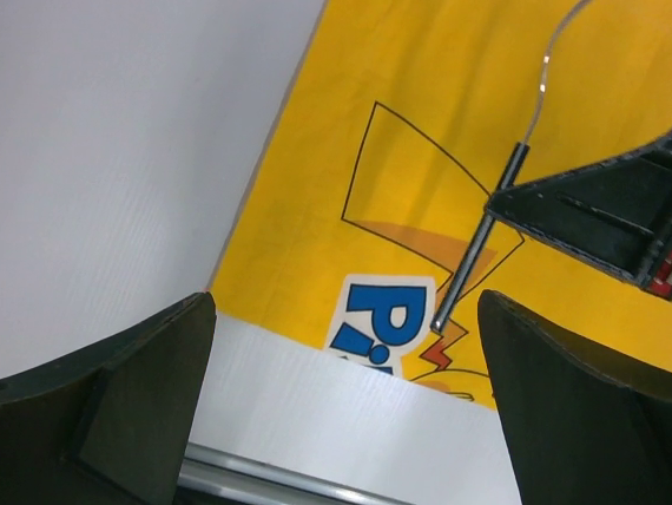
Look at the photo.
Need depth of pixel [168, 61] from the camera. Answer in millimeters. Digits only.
316
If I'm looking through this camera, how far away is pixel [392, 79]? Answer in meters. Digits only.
0.339
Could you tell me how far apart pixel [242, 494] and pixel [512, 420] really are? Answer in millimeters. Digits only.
332
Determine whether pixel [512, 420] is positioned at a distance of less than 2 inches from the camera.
No
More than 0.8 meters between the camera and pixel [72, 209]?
No
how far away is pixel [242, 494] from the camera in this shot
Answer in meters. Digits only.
0.384
